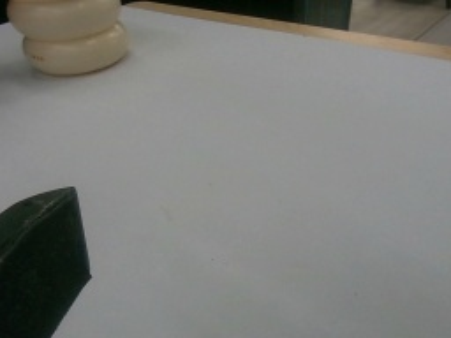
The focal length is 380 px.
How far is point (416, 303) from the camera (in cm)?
16.0
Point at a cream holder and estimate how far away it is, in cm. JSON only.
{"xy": [74, 32], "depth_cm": 34.5}
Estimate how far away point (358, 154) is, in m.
0.246
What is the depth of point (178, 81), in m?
0.349
